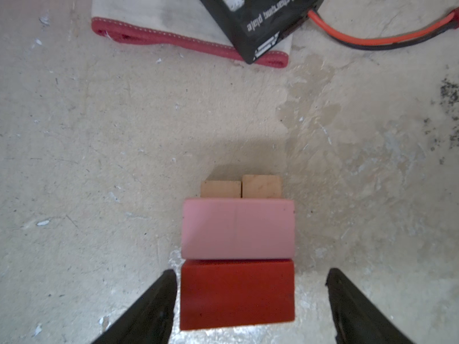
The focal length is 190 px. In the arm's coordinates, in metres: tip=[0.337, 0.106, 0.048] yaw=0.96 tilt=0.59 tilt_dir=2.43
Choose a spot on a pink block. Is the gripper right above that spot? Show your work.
Pink block: pixel (231, 228)
Going straight down, the gripper lands at: (248, 277)
Gap right in the picture: about -0.008 m
Gap up in the picture: about 0.022 m
Picture right, in the arm's axes = (cos(yaw), sin(yaw)) = (cos(0.96), sin(0.96)) = (0.574, 0.819)
Picture up, in the arm's axes = (-sin(yaw), cos(yaw)) = (-0.819, 0.574)
Move = gap right * picture right + gap up * picture up = -0.008 * (0.574, 0.819) + 0.022 * (-0.819, 0.574) = (-0.023, 0.006) m
Target = tip + move = (0.337, 0.106) + (-0.023, 0.006) = (0.314, 0.112) m
Distance to move = sqrt((-0.023)^2 + 0.006^2) = 0.024 m
Lined up (within 0.02 m)? 0.024 >= 0.02, so no
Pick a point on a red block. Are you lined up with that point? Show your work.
Red block: pixel (233, 293)
Going straight down, the gripper lands at: (248, 277)
Gap right in the picture: about -0.008 m
Gap up in the picture: about -0.007 m
Picture right, in the arm's axes = (cos(yaw), sin(yaw)) = (cos(0.96), sin(0.96)) = (0.574, 0.819)
Picture up, in the arm's axes = (-sin(yaw), cos(yaw)) = (-0.819, 0.574)
Move = gap right * picture right + gap up * picture up = -0.008 * (0.574, 0.819) + (-0.007) * (-0.819, 0.574) = (0.001, -0.011) m
Target = tip + move = (0.337, 0.106) + (0.001, -0.011) = (0.338, 0.095) m
Distance to move = sqrt(0.001^2 + (-0.011)^2) = 0.011 m
Lined up (within 0.02 m)? 0.011 < 0.02, so yes
